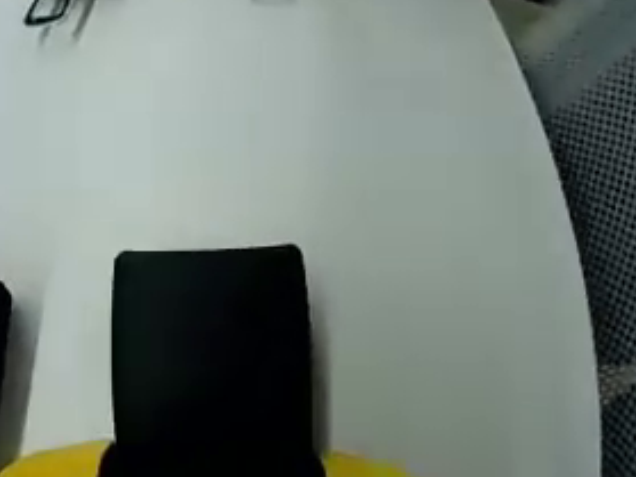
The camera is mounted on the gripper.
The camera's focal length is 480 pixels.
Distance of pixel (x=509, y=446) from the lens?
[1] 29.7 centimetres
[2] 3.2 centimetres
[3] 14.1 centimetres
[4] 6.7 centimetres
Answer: [3] 14.1 centimetres
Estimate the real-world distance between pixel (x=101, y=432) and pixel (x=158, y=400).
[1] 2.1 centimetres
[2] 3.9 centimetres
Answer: [2] 3.9 centimetres
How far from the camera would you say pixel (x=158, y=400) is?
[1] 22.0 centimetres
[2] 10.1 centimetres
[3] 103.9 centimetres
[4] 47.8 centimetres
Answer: [2] 10.1 centimetres
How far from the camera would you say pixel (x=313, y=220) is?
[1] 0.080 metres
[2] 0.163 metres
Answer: [2] 0.163 metres
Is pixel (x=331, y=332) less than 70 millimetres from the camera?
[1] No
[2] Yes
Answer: [1] No
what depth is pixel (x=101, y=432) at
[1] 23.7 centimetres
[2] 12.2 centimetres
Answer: [2] 12.2 centimetres
